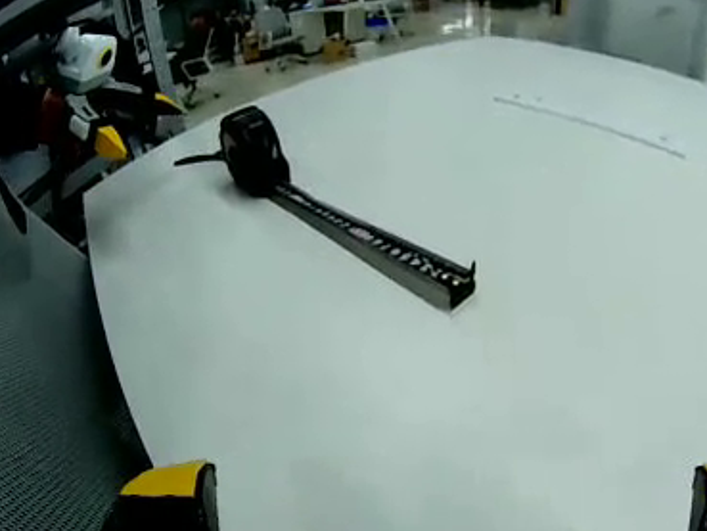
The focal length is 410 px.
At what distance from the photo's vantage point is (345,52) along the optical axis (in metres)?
3.941

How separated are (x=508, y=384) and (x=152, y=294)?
0.281 meters

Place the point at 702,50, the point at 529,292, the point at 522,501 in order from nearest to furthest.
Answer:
the point at 522,501, the point at 529,292, the point at 702,50

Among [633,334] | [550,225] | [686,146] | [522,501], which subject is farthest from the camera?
[686,146]

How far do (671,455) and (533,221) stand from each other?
0.207 m

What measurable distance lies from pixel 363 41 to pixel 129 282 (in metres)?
4.693

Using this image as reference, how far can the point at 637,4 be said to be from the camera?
2.505ft

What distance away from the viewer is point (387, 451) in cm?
18.5

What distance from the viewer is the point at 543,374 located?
0.197 m

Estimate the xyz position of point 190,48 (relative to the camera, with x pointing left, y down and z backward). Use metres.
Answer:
(2.262, -2.690, -4.414)

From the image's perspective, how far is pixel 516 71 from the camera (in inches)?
24.44

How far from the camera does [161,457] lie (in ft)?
0.660

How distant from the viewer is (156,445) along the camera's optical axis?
208 millimetres

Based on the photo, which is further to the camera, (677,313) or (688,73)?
(688,73)

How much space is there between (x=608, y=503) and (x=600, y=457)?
0.025 meters

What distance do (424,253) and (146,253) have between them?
269 millimetres

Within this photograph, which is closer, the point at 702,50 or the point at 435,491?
the point at 435,491

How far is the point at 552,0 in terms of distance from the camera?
4.259m

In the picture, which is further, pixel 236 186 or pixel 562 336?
pixel 236 186

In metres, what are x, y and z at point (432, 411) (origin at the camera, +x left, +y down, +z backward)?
(-0.038, 0.075, -0.197)

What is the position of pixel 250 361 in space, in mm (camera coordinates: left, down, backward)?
(67, 58, -245)

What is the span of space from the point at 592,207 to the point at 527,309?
0.138 metres

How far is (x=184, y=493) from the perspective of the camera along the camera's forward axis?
78 millimetres
